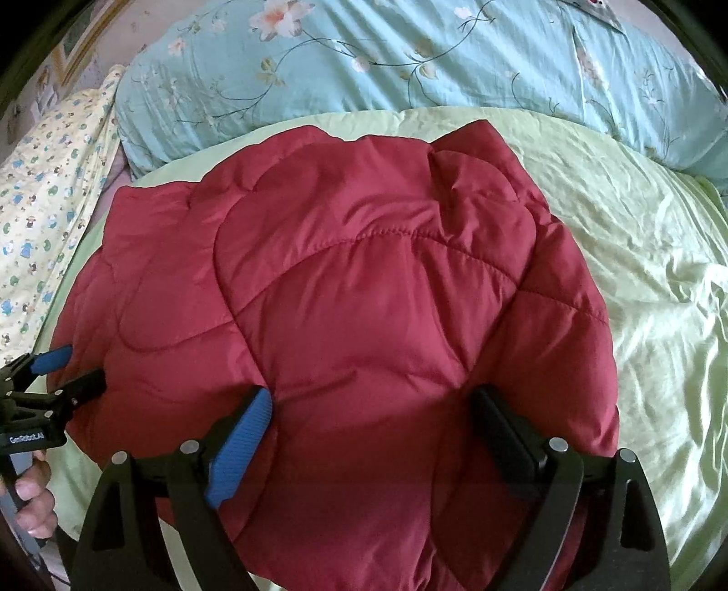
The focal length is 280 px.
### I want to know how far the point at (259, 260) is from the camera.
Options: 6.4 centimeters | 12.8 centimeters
12.8 centimeters

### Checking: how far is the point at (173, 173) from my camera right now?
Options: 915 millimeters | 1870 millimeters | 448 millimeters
448 millimeters

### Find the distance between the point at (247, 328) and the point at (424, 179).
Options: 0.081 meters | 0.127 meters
0.127 meters

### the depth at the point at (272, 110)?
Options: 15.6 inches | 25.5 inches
15.6 inches

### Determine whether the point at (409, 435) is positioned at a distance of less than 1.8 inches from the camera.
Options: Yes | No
No

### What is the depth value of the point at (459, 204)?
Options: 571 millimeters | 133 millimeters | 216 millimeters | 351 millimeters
133 millimeters

